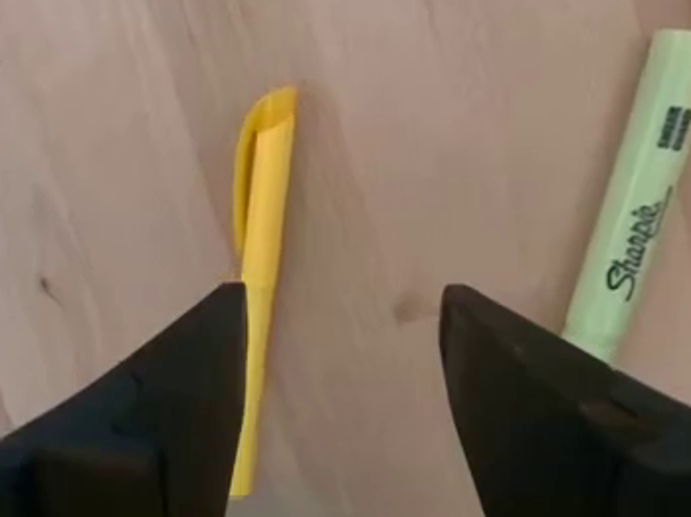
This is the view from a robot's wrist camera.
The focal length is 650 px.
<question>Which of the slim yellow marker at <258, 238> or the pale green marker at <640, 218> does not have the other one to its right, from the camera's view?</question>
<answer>the pale green marker</answer>
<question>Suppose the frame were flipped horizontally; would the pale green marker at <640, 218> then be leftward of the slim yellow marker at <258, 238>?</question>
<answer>yes</answer>
